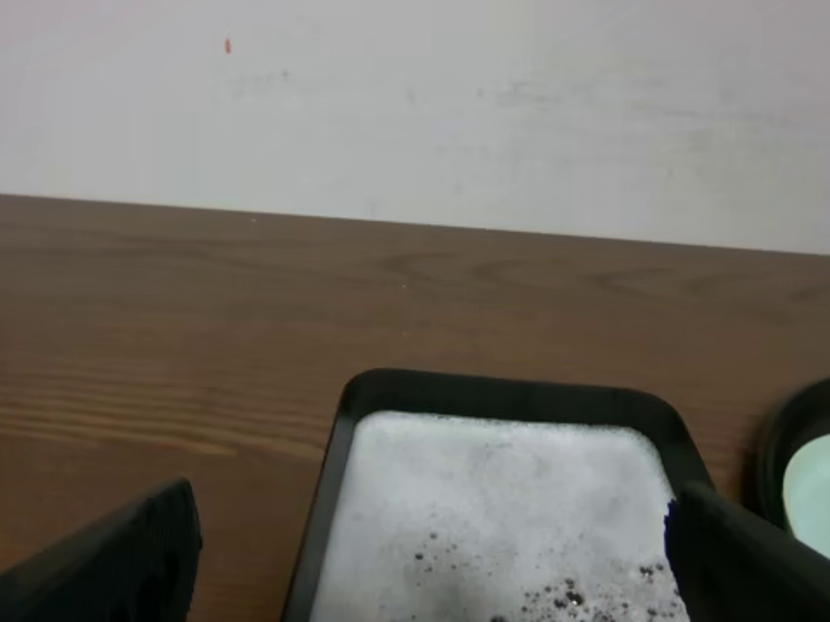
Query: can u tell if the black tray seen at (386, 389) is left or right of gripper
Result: That's left.
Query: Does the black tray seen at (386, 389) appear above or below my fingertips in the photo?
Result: In the photo, the black tray seen at (386, 389) is above the fingertips.
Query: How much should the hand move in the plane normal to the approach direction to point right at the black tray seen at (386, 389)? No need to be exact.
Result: It's 0.03 m to the left and 0.11 m down.
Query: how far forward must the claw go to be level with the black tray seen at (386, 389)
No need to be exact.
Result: It's 0.20 m.
